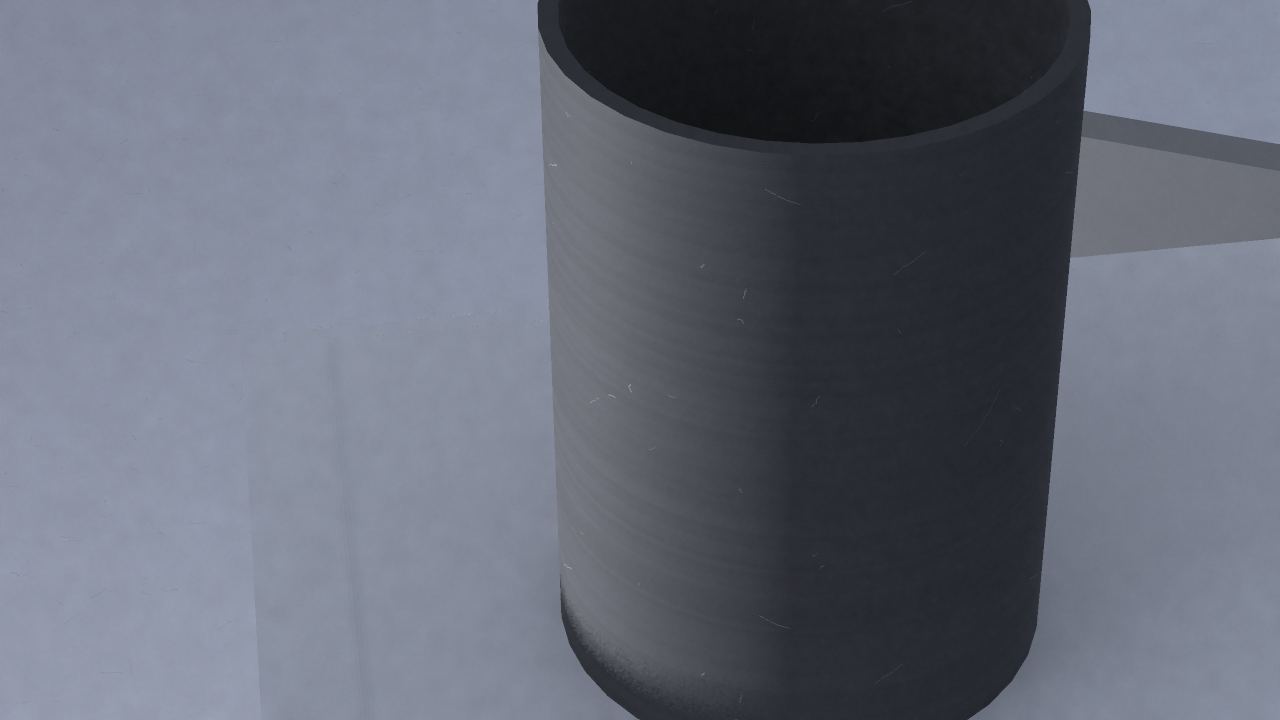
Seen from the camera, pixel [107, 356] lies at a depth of 100.4 inches.
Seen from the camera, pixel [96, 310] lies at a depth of 102.6 inches.
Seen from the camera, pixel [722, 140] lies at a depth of 15.3 inches.
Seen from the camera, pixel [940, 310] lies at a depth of 15.9 inches.
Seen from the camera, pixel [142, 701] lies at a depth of 86.3 inches.
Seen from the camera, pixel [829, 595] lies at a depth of 17.0 inches.
